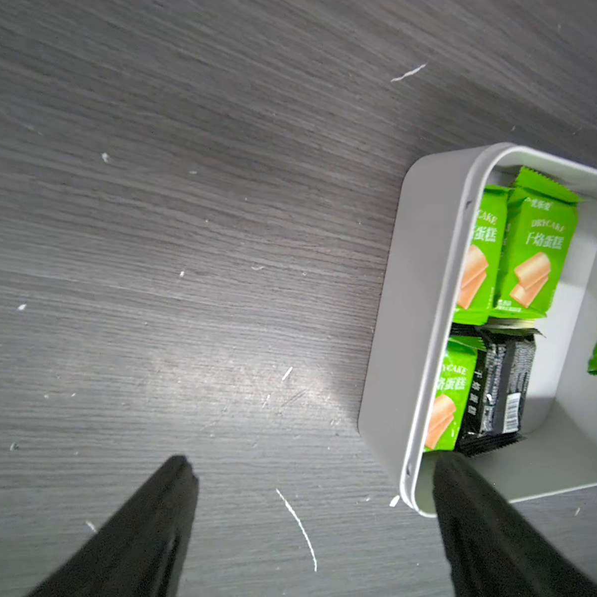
Horizontally in the image, the green cookie packet at (481, 262) is, relative to the storage box at (581, 410), to the left.
Along the image's vertical axis, the storage box at (581, 410) is displaced from the green cookie packet at (481, 262) in this direction: down.
